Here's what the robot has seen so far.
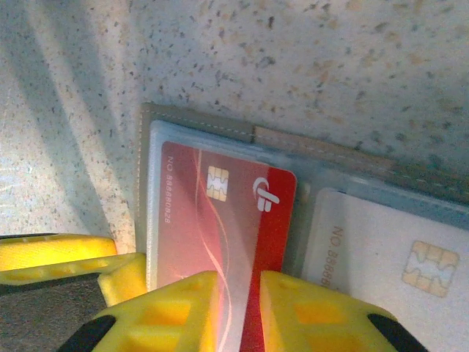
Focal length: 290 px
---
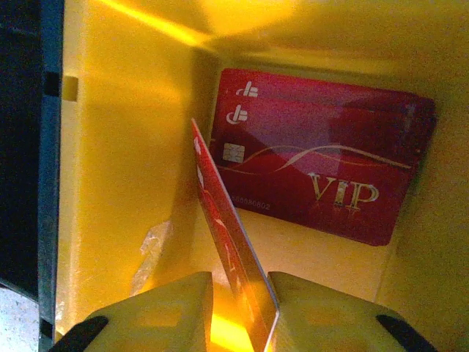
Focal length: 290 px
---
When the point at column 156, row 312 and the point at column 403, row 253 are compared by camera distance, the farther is the point at column 403, row 253.
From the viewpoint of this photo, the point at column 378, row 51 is 9.1cm away.
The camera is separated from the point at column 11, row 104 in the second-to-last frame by 24.1cm.
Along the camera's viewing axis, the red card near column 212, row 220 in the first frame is 10.1cm out.
